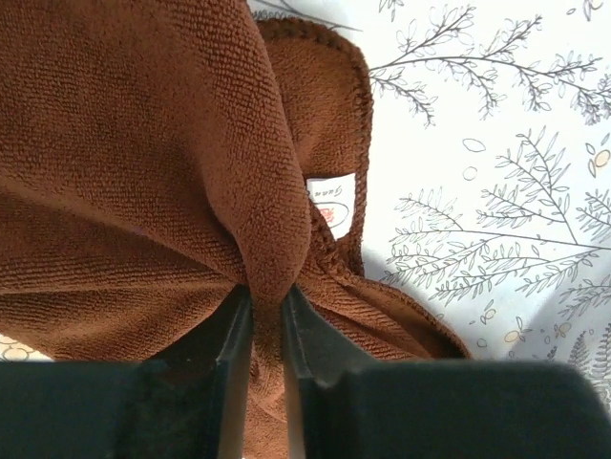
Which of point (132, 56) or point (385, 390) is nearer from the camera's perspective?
point (385, 390)

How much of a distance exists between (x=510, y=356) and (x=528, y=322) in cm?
2.4

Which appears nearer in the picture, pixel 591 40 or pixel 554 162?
pixel 591 40

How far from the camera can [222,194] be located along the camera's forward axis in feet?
0.391

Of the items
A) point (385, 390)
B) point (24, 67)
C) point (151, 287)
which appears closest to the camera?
point (385, 390)

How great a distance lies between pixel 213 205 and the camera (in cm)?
12.6

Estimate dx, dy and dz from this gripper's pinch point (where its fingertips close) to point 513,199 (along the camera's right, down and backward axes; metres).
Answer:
(0.102, -0.034, -0.033)

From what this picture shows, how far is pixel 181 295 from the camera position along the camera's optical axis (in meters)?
0.145

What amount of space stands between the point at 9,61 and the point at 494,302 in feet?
0.715

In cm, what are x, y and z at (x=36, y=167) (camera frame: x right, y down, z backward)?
(-7.9, -1.8, -11.4)

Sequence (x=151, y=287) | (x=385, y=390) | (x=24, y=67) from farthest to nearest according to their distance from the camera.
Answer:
(x=151, y=287)
(x=24, y=67)
(x=385, y=390)

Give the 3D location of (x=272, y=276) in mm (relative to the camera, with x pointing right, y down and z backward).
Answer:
(-10, 14, -124)

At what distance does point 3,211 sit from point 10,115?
0.101 ft

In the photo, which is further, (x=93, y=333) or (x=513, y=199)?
(x=513, y=199)

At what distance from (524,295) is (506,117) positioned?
98 mm

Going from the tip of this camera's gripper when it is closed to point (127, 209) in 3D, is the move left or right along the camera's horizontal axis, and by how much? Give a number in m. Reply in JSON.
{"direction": "left", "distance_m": 0.041}

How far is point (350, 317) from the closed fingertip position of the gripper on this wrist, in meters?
0.043

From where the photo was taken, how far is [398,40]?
5.29 inches

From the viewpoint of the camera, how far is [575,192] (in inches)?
7.46

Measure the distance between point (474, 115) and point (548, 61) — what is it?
0.104 feet

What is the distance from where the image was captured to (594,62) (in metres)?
0.161

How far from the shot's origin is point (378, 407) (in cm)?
3.2

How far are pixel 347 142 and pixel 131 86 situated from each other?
0.071m

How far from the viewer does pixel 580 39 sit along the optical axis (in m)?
0.154

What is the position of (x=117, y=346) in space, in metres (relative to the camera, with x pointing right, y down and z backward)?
(-0.070, 0.044, -0.147)

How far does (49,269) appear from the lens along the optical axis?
0.122m

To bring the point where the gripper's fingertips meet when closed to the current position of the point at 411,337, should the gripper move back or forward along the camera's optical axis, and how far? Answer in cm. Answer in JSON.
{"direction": "forward", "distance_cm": 4.0}
